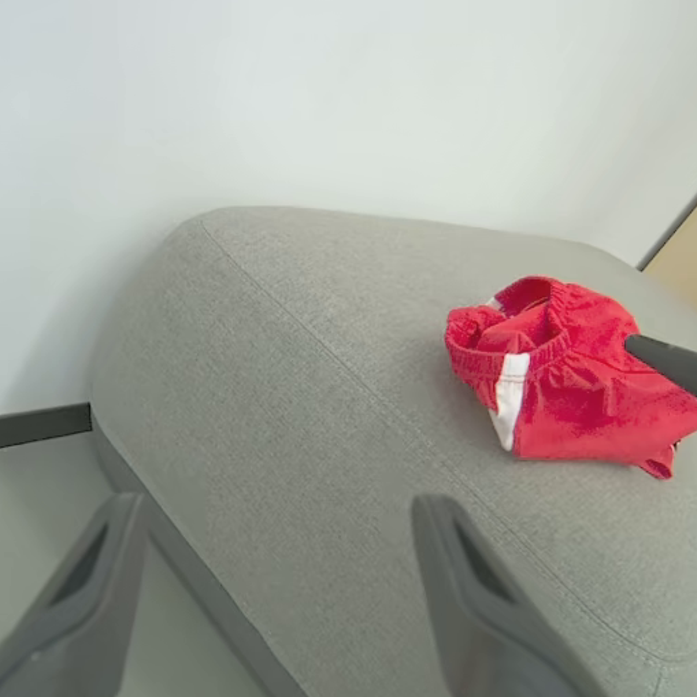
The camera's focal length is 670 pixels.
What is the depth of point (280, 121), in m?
0.63
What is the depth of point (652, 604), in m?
0.41
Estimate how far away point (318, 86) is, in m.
0.62
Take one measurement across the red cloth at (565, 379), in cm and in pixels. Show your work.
Actual size ≈ 16.2 cm
Endpoints: (497, 296), (635, 464)
Apparent size = √((635 − 497)² + (464 − 296)²) = 217 px
